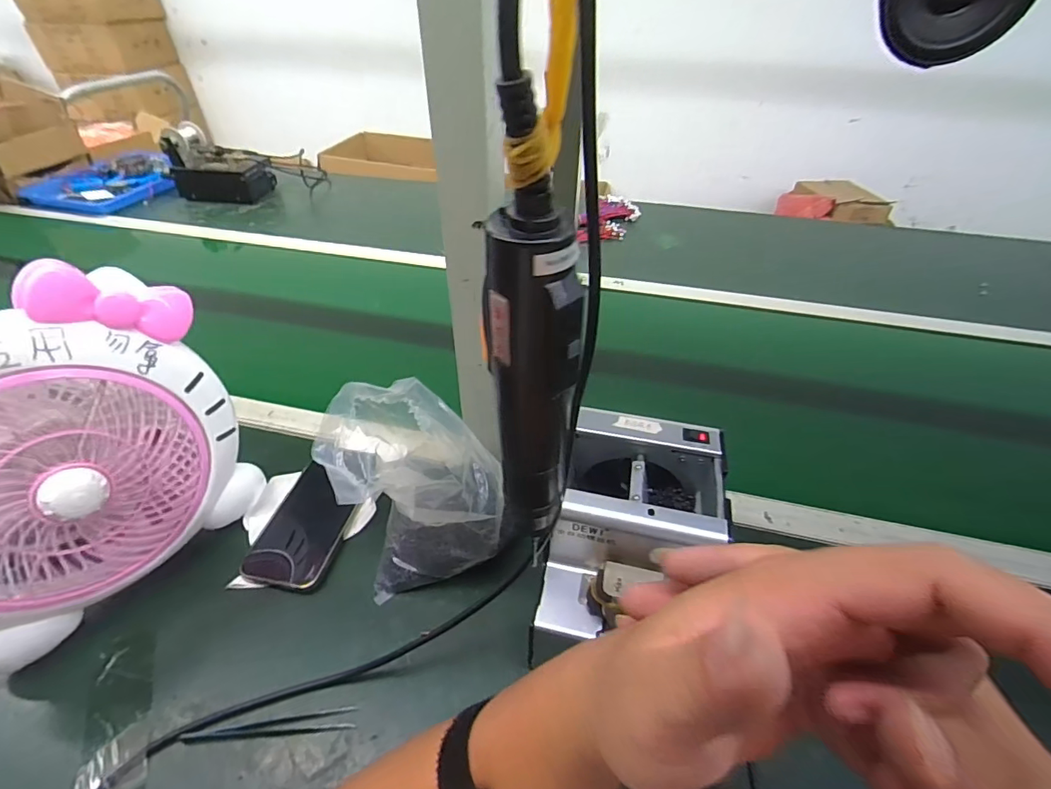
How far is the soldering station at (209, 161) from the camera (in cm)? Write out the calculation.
Opposite edges: (160, 137), (273, 192)
True size ≈ 28.8 cm
Apparent size = sqrt((273 - 160)^2 + (192 - 137)^2) = 126 px
Focal length ≈ 490 px
Depth = focal length * true size / apparent size = 490 * 28.8 / 126 = 112.0 cm
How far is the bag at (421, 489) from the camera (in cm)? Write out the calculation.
Opposite edges: (361, 382), (447, 578)
True size ≈ 19.3 cm
Apparent size = sqrt((447 - 361)^2 + (578 - 382)^2) = 214 px
Depth = focal length * true size / apparent size = 490 * 19.3 / 214 = 44.2 cm
